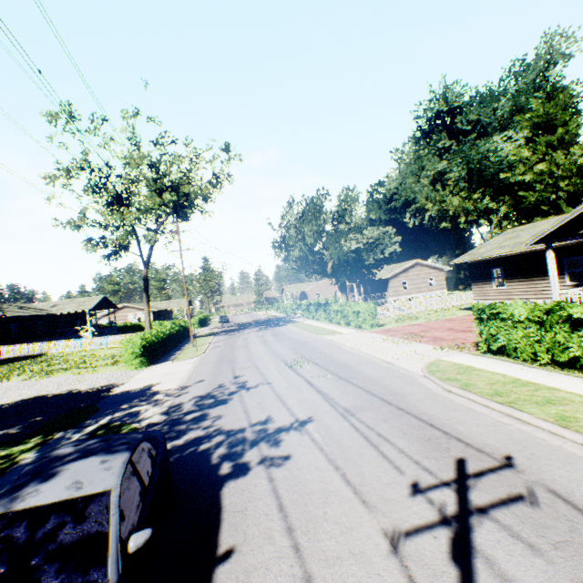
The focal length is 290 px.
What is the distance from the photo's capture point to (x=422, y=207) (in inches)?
2157

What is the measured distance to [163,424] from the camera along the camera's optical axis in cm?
918

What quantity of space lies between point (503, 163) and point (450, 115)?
17527mm

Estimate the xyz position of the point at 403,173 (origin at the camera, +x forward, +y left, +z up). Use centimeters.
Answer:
(5453, -2088, 2207)

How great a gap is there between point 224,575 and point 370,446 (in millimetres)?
3657

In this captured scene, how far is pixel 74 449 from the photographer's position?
430 centimetres

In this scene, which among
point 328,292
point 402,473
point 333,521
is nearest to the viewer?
point 333,521

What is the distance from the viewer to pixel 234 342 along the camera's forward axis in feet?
88.8

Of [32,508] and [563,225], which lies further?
[563,225]

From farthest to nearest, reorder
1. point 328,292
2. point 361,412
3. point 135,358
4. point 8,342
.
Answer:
1. point 328,292
2. point 8,342
3. point 135,358
4. point 361,412

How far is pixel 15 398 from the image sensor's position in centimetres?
1409

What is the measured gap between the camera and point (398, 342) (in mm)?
16609

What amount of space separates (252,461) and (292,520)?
2.05 metres

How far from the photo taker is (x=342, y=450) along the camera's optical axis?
20.9ft

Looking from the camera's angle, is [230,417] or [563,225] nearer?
[230,417]

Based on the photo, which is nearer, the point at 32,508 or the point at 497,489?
the point at 32,508

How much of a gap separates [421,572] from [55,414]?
1378 cm

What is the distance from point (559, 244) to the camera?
57.3ft

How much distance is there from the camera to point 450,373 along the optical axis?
10.0m

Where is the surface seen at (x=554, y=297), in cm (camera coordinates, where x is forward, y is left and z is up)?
(1348, -1215, -27)

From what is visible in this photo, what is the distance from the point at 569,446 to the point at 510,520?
2634 mm

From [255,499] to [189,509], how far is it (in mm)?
1187

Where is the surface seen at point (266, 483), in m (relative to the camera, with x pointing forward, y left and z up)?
(5.59, 0.48, -3.68)
